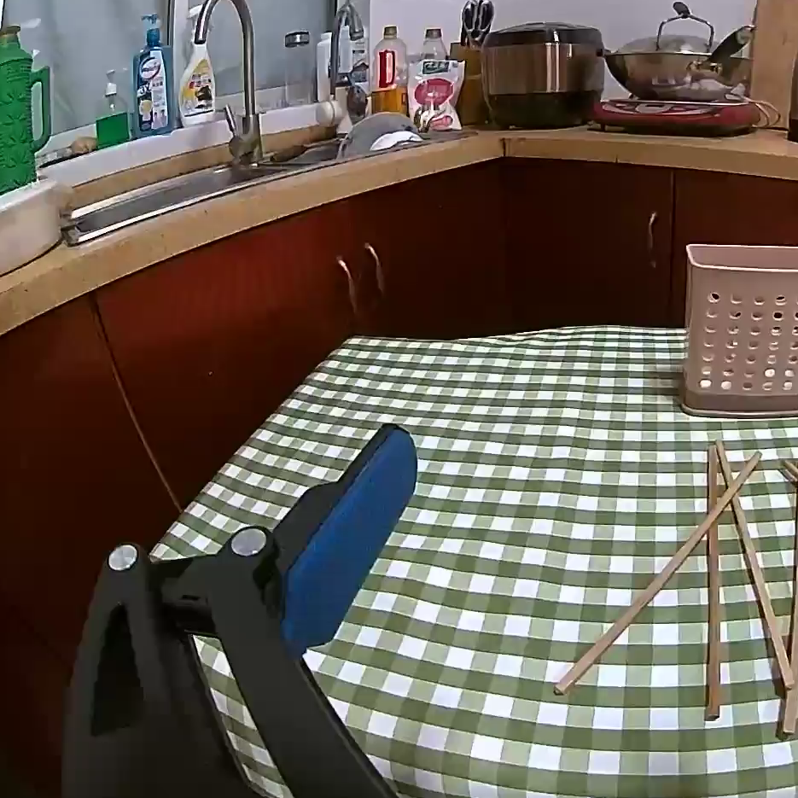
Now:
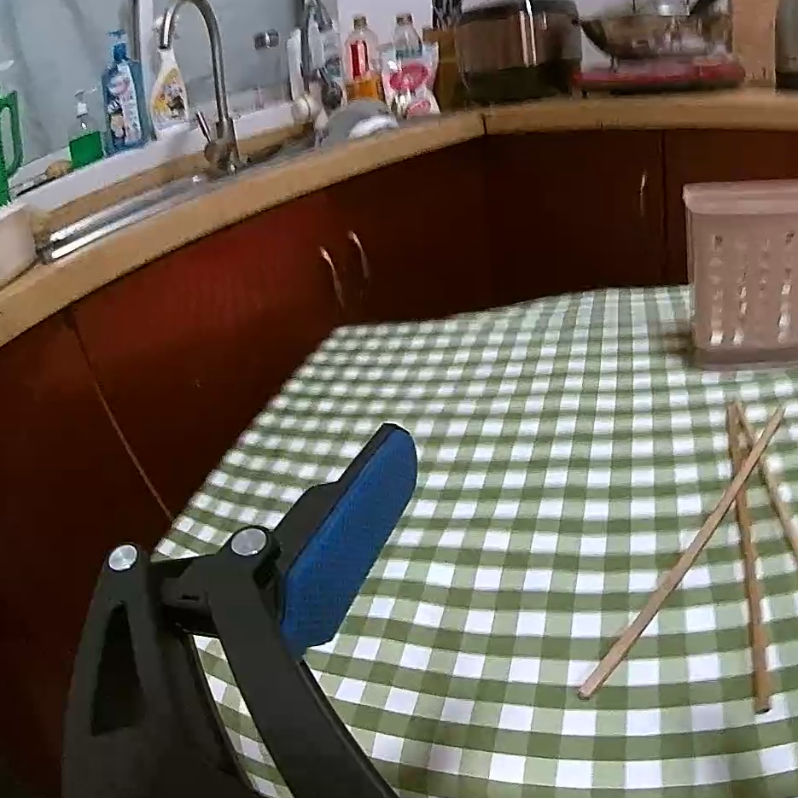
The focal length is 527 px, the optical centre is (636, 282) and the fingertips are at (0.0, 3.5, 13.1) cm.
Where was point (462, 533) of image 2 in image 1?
[460, 542]
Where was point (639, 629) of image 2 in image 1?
[612, 638]
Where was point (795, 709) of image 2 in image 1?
[740, 719]
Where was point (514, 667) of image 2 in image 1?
[499, 663]
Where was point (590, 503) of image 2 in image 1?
[577, 524]
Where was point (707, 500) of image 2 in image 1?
[682, 530]
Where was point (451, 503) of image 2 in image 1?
[451, 514]
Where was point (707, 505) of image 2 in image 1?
[681, 535]
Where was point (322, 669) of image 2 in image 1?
[326, 652]
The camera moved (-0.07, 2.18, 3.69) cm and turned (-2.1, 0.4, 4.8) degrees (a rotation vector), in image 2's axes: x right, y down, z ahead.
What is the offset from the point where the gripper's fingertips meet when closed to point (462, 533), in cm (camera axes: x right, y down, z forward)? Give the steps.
In image 1: (460, 542)
Lens distortion: large, but it has little effect on this depth
Without the rotation = (460, 542) rotated by (2.1, -0.4, -4.8) degrees = (480, 533)
Disparity in x = 480 − 462 = 18 px
Pixels from centre = 480 − 636 = -156 px
Depth = (focal length × move right − pixels from centre × move ahead) ÷ disparity = (527 × (-0.07) − (-156) × 3.69) ÷ 18 = (-36.89 − (-575.64)) ÷ 18 = 538.75 ÷ 18 = 29.9 cm
Right of the camera ≈ -11.2 cm
Down from the camera ≈ 16.2 cm
From the fingertips = (right, down, depth) − fingertips = (-11.2, 16.2, 29.9) − (0.0, 3.5, 13.1) = (-11.2, 12.7, 16.8) cm
Between the fingers? no
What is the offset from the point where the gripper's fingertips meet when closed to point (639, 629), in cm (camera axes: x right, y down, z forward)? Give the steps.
In image 1: (612, 638)
Lens distortion: too large to triangulate
Depth ≈ 22.6 cm
Right of the camera ≈ 0.2 cm
Down from the camera ≈ 17.7 cm
From the fingertips = (right, down, depth) − fingertips = (0.2, 17.7, 22.6) − (0.0, 3.5, 13.1) = (0.2, 14.2, 9.5) cm
Between the fingers? no
